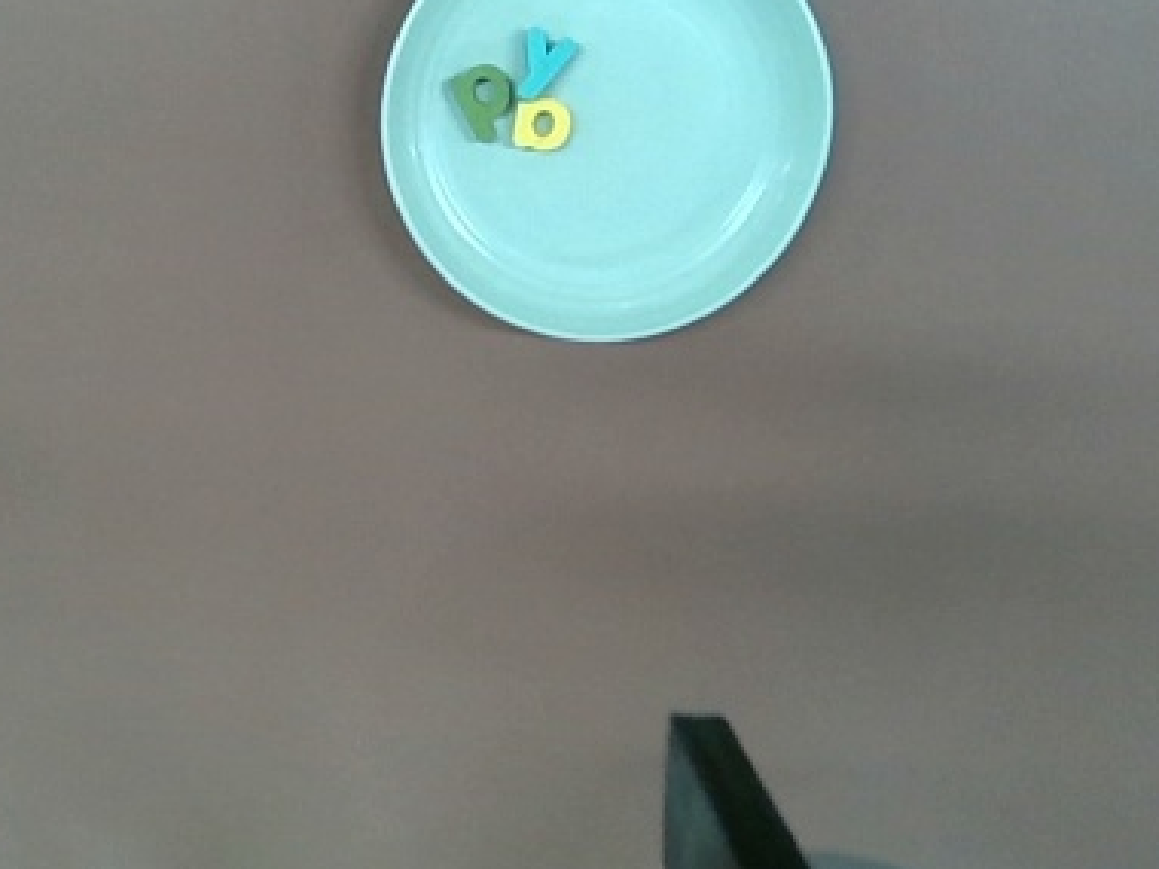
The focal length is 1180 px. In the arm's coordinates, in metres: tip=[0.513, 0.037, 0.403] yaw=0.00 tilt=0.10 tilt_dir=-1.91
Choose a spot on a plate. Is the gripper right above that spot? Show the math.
Plate: at (626, 230)
Spot straight below the gripper: (403, 259)
Offset right in the picture ≈ 0.105 m
Offset up in the picture ≈ 0.013 m
Picture right, in the arm's axes = (cos(yaw), sin(yaw)) = (cos(0.00), sin(0.00)) = (1.000, 0.000)
Picture up, in the arm's axes = (-sin(yaw), cos(yaw)) = (0.000, 1.000)
Move = offset right · picture right + offset up · picture up = 0.105 · (1.000, 0.000) + 0.013 · (0.000, 1.000) = (0.105, 0.013) m
Goal = tip + move = (0.513, 0.037) + (0.105, 0.013) = (0.618, 0.050) m
Length of the move = √(0.105² + 0.013²) = 0.106 m
Lined up (within 0.02 m)? 0.106 ≥ 0.02, so no
